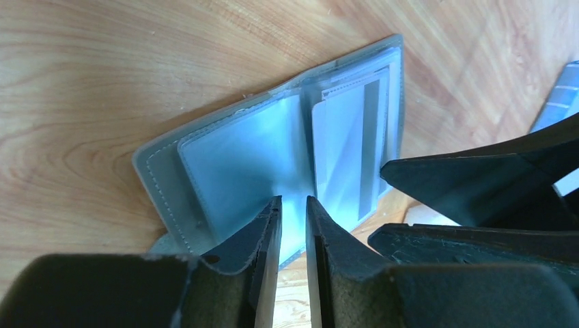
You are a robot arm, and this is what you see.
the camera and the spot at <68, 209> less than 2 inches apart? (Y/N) N.
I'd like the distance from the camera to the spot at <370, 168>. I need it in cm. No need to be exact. The spot at <370, 168> sits about 18 centimetres away.
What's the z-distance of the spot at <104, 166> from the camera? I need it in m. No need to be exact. 0.10 metres.
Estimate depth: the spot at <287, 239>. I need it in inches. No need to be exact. 6 inches, roughly.
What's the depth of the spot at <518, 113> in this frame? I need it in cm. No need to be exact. 39 centimetres from the camera.
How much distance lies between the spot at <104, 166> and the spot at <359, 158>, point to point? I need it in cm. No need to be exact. Straight line: 12 centimetres.
